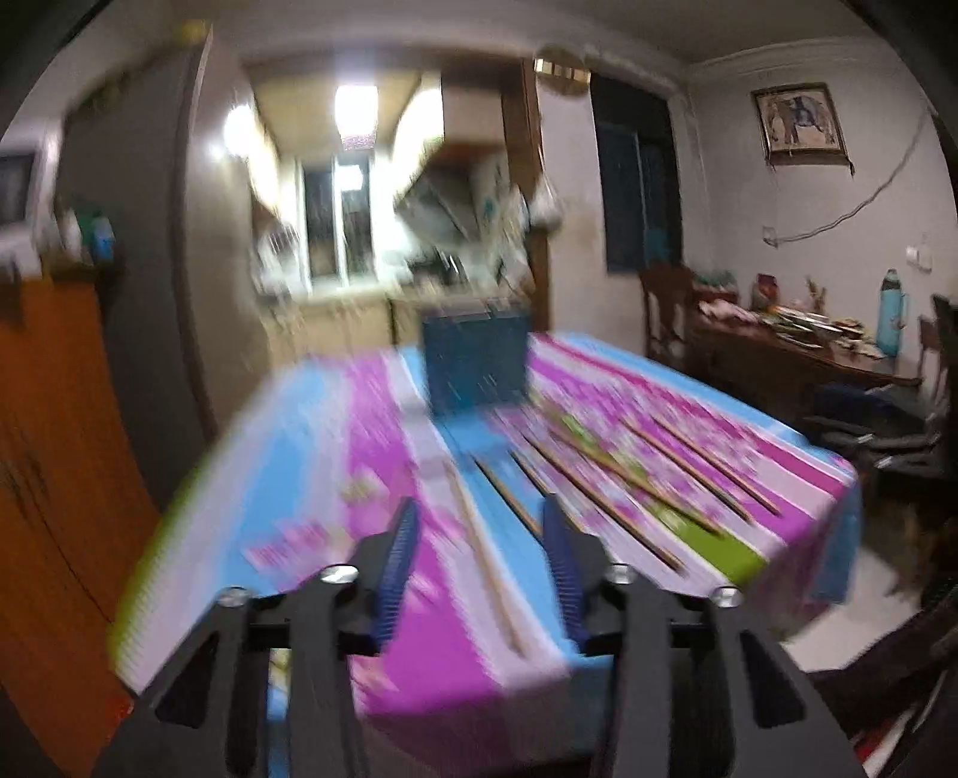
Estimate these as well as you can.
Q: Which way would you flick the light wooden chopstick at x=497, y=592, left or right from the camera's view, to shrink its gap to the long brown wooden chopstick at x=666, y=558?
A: right
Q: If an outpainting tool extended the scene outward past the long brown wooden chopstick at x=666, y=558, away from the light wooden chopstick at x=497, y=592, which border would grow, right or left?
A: right
